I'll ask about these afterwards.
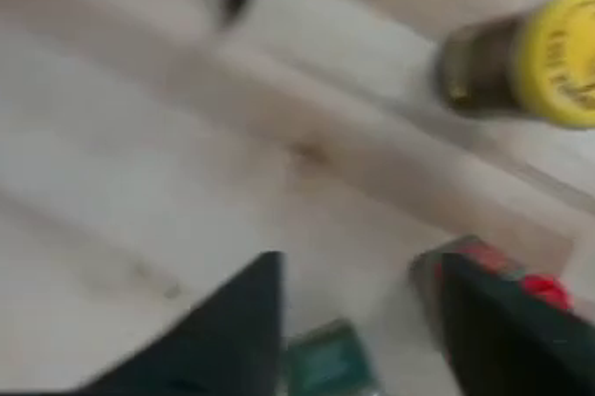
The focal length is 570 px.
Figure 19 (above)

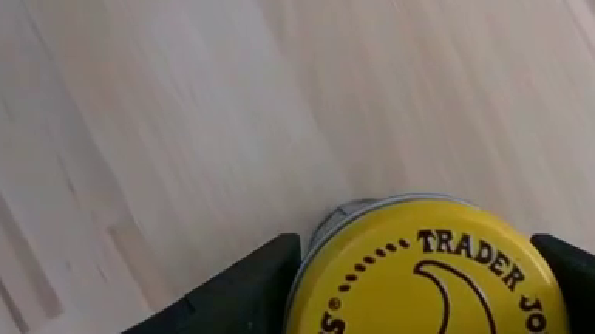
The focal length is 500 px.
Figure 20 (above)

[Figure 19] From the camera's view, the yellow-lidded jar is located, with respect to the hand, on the right.
